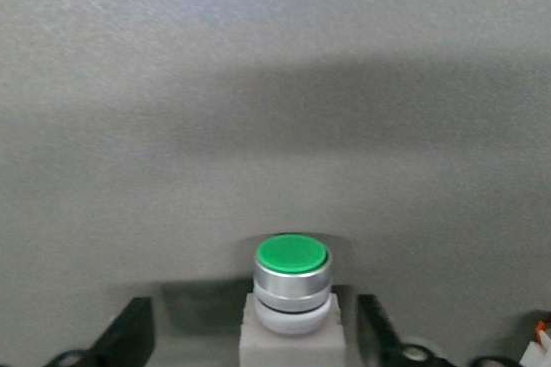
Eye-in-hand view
Query: Before approaching the green button @ (x=292, y=295), how far must I move horizontally and vertically to be lined up? Reply in plain English.
Result: The horizontal and vertical correction to target the green button @ (x=292, y=295) is 1.4 centimeters right and 2.6 centimeters up.
Query: Please report the distance between the lens and the green button @ (x=292, y=295). Reply in plain English.
Result: The depth of the green button @ (x=292, y=295) is 12.9 centimeters.
